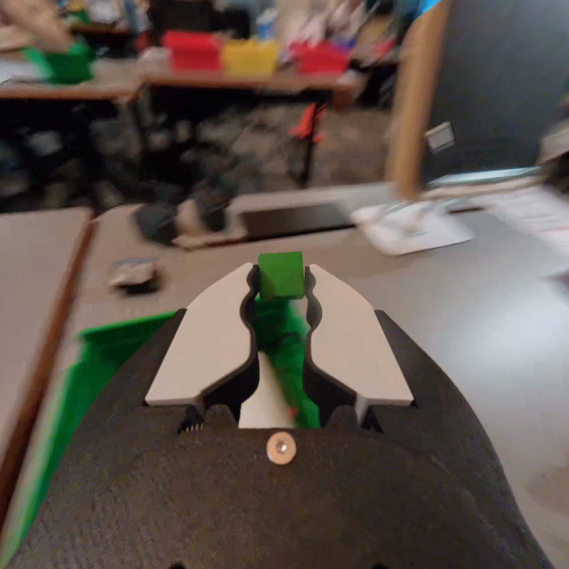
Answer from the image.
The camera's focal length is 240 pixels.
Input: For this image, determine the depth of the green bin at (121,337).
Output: 0.246 m
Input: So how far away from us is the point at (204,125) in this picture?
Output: 2.966 m
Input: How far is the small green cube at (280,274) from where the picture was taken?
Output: 0.134 m
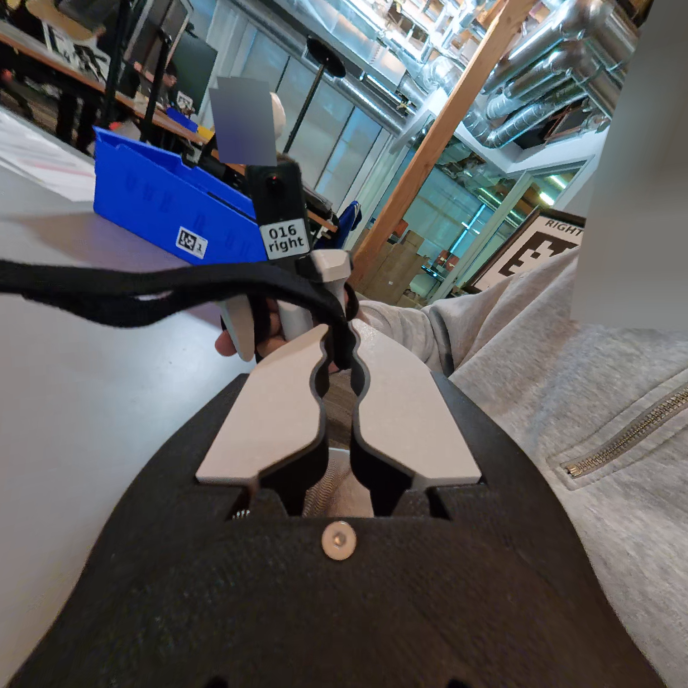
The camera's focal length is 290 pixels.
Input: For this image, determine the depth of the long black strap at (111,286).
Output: 0.080 m
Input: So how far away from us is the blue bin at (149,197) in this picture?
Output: 0.387 m
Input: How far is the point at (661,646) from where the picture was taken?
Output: 0.122 m
